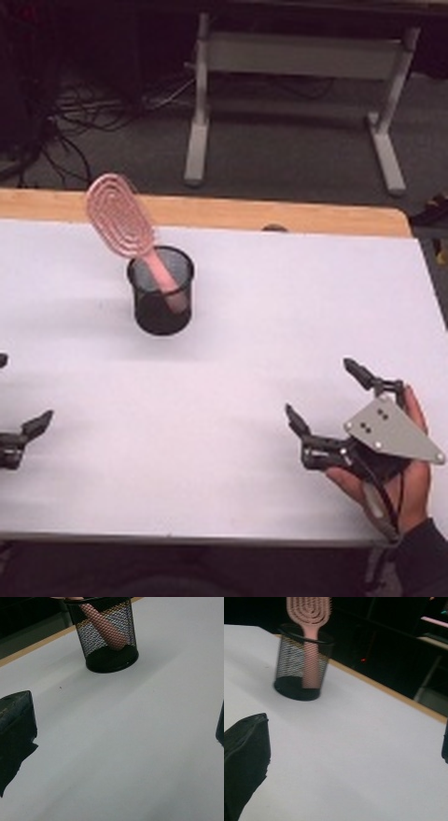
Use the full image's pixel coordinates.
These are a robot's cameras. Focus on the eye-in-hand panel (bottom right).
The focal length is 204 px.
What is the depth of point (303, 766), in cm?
21.3
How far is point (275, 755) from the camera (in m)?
0.21
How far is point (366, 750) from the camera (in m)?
0.27
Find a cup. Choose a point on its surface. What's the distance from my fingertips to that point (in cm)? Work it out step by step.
Where the fingertips would meet: pixel (355, 720), depth ~ 11.2 cm
Cup: pixel (302, 667), depth ~ 30.2 cm
Ahead = object depth - fingertip depth = 30.2 - 11.2 = 19.0 cm
Right of the fingertips ~ -6.3 cm
Down from the fingertips ~ -6.8 cm
Distance = sqrt(ahead**2 + right**2 + down**2) = sqrt(19.0**2 + (-6.3)**2 + (-6.8)**2) = 21.1 cm
